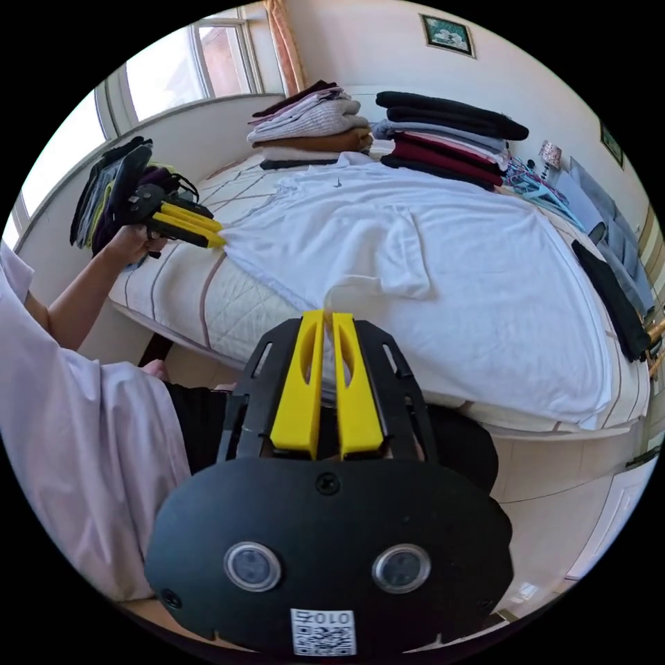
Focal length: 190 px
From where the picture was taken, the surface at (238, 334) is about 24.5 cm away.
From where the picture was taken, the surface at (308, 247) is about 23.7 cm away.
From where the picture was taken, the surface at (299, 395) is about 7.3 cm away.
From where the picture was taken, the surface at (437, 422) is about 18.3 cm away.
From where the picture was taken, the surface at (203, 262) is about 26.9 cm away.
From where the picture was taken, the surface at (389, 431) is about 6.3 cm away.
